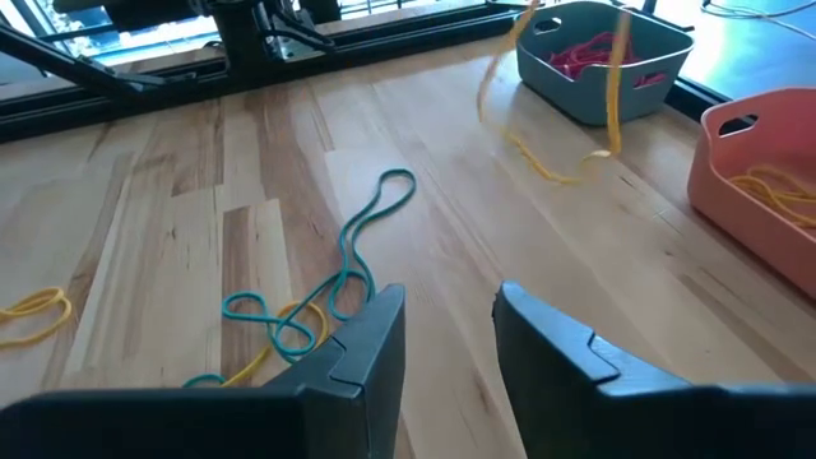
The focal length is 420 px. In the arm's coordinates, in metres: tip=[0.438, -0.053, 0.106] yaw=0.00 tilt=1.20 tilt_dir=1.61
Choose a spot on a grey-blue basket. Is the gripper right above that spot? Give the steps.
Grey-blue basket: pixel (599, 51)
Going straight down, the gripper lands at: (462, 457)
Gap right in the picture: about 0.160 m
Gap up in the picture: about 0.340 m
Picture right, in the arm's axes = (cos(yaw), sin(yaw)) = (cos(0.00), sin(0.00)) = (1.000, 0.000)
Picture up, in the arm's axes = (-sin(yaw), cos(yaw)) = (0.000, 1.000)
Move = gap right * picture right + gap up * picture up = 0.160 * (1.000, 0.000) + 0.340 * (0.000, 1.000) = (0.160, 0.340) m
Target = tip + move = (0.438, -0.053) + (0.160, 0.340) = (0.598, 0.287) m
Distance to move = sqrt(0.160^2 + 0.340^2) = 0.376 m
Lined up (within 0.02 m)? 0.376 >= 0.02, so no
